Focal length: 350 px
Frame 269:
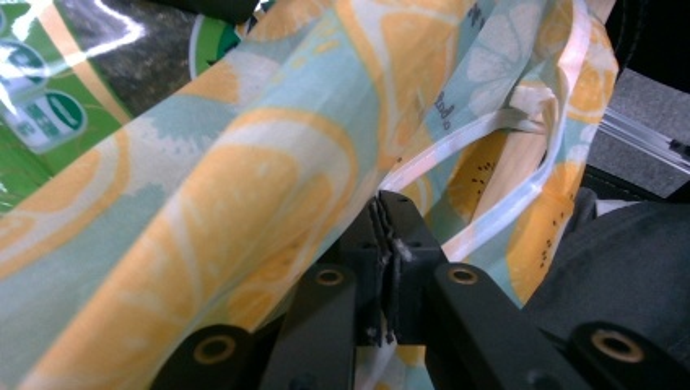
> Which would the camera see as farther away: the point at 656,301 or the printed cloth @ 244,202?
The point at 656,301.
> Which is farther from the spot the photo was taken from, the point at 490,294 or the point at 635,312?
The point at 635,312.
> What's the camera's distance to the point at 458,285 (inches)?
Roughly 2.7 inches.
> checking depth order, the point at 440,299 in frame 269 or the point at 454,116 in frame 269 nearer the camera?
The point at 440,299 in frame 269.
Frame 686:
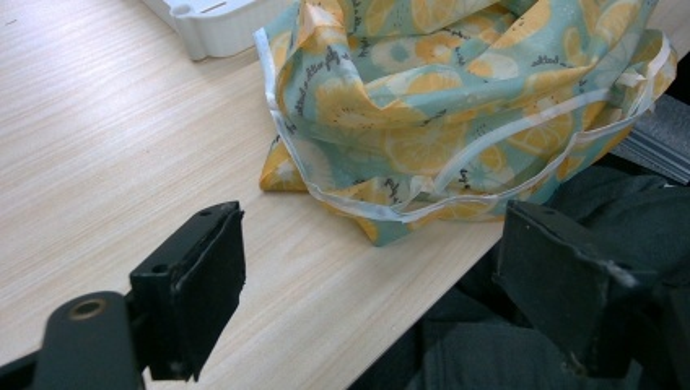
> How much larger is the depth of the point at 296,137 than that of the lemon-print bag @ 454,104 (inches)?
Roughly 2.5 inches.
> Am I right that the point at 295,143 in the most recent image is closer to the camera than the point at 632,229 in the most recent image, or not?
Yep.
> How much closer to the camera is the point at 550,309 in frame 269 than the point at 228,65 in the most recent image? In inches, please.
3.9 inches.
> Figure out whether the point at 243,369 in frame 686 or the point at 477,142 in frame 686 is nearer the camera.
The point at 243,369 in frame 686.
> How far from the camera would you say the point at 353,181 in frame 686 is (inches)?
Roughly 7.8 inches.
